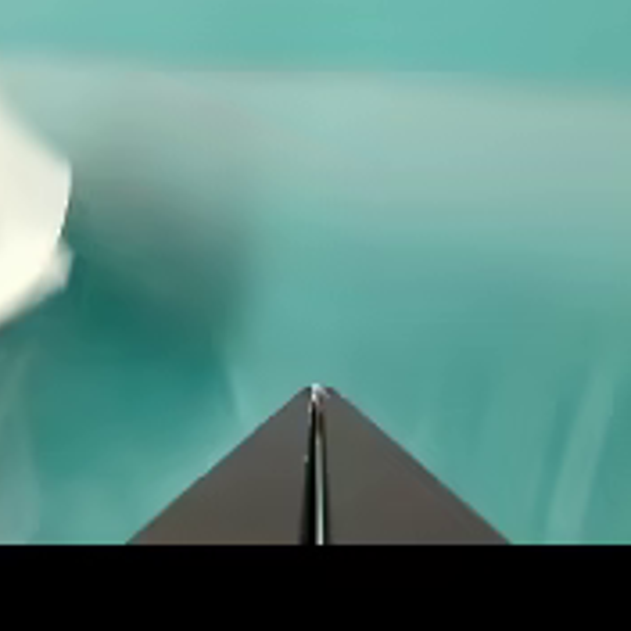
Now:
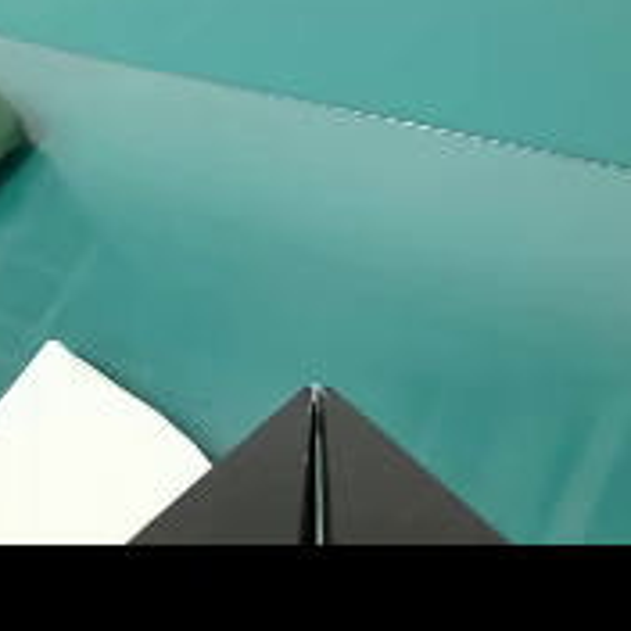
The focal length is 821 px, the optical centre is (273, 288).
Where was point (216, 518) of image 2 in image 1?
on the gripper
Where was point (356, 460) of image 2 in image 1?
on the gripper
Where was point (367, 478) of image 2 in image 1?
on the gripper
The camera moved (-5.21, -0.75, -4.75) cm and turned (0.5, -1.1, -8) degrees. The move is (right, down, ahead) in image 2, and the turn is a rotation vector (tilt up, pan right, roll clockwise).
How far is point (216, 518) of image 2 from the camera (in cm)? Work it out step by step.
Same point in image 1: it moves with the camera, so can't triangulate
Depth by eye ~ 10.9 cm
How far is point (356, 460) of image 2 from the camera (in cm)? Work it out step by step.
Same point in image 1: it moves with the camera, so can't triangulate
Depth by eye ~ 12.9 cm
